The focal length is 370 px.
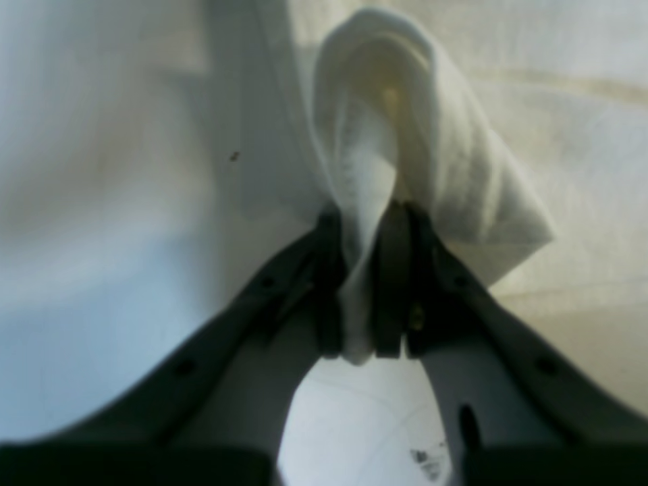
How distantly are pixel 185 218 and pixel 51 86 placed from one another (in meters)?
0.051

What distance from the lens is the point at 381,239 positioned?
0.096m

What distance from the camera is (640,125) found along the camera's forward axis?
138 mm

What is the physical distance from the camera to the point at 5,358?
11.2 centimetres

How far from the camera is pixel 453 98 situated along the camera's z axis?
4.32 inches

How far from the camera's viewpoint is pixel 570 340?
0.134 meters

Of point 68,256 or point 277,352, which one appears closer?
point 277,352

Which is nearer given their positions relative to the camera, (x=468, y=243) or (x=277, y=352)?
(x=277, y=352)

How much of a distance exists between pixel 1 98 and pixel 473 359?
0.464ft

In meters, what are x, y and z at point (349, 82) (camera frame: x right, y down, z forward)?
(0.008, -0.049, 0.112)

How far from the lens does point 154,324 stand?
0.116 meters

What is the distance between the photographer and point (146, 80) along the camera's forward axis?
4.59 inches

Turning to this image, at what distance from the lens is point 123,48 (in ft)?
0.381

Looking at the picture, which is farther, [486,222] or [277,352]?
[486,222]

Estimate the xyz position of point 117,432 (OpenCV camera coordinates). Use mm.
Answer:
(-29, 27, 55)

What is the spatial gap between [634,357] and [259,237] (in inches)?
6.27

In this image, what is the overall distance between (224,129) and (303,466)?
11.1cm

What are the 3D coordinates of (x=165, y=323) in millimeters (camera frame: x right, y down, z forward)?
(-47, 24, 116)

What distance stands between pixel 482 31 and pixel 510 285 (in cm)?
9.5

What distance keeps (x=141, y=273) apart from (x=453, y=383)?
3.67 inches

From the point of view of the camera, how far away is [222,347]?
6.9cm
